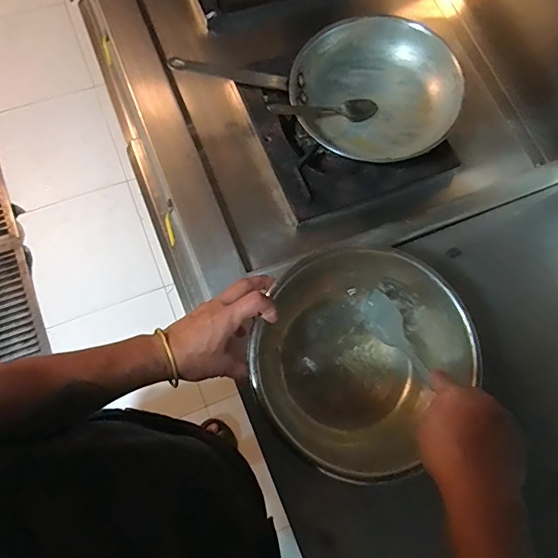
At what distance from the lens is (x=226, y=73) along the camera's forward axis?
669 mm

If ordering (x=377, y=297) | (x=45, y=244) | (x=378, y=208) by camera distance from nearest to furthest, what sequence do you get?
(x=377, y=297), (x=378, y=208), (x=45, y=244)

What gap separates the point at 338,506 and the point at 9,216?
131.0 centimetres

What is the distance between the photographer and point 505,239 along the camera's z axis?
2.856ft

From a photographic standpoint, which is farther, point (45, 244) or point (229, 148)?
point (45, 244)

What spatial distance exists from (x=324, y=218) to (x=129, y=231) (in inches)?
35.28

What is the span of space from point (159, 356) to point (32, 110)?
1.438m

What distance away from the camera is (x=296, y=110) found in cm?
65.8

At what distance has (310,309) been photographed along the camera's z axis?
613 mm

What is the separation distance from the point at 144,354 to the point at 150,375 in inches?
1.11

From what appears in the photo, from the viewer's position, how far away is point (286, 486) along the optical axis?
54.9 cm

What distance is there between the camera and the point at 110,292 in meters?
1.347

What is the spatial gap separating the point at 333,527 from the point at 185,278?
0.511 metres

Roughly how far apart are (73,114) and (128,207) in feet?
1.322

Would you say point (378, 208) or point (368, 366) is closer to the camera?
point (368, 366)

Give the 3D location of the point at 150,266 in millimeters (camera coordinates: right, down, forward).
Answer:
(-410, -40, 1367)

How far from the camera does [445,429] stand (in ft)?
1.263

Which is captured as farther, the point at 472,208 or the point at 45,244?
the point at 45,244

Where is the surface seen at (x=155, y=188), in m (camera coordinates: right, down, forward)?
(-0.251, -0.183, 0.872)

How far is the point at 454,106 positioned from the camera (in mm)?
664

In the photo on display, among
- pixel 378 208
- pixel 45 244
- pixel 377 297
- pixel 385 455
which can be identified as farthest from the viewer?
pixel 45 244

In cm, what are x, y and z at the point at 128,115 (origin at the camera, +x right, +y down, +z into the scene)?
(-32.5, -35.4, 92.8)

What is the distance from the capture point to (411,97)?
71.5cm
